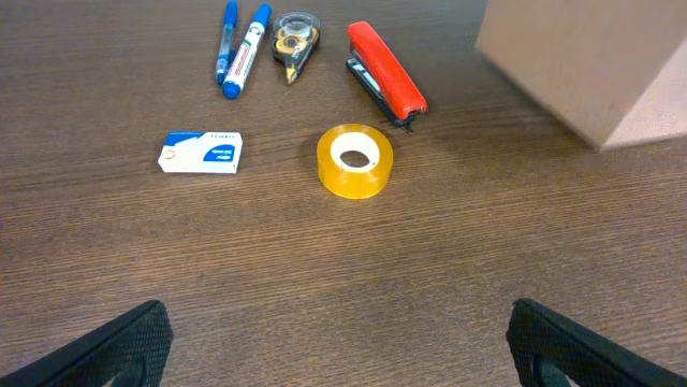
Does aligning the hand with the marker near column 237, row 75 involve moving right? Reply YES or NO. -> NO
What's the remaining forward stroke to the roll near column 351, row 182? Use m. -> 0.145 m
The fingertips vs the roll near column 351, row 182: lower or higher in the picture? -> lower
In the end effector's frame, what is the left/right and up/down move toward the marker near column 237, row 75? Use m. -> left 0.090 m / up 0.033 m
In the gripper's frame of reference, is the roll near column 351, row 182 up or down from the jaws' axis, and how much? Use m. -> down 0.024 m
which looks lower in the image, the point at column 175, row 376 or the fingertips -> the point at column 175, row 376
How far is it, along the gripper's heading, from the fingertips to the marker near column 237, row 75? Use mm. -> 236 mm
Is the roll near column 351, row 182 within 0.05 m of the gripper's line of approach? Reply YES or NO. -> YES
